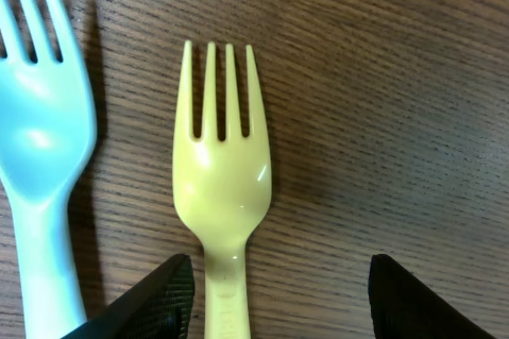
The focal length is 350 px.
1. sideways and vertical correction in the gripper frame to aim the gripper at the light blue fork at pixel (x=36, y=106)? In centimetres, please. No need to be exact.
left: 6 cm / up: 5 cm
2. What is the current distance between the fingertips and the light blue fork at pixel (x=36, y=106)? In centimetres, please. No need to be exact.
~7 cm
